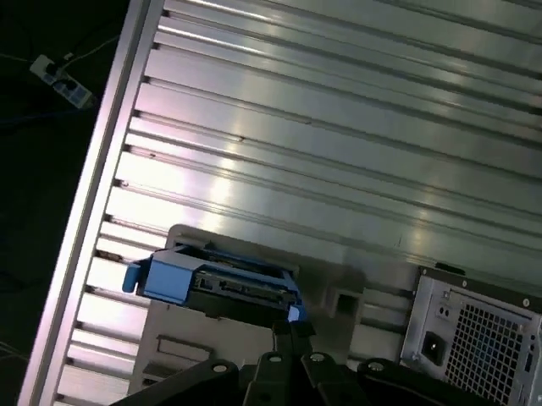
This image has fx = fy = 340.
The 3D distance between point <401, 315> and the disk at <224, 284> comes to 24.4 cm.
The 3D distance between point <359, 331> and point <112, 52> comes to 129.1 cm.
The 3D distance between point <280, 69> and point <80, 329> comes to 36.3 cm.
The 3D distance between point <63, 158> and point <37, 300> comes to 51.8 cm.
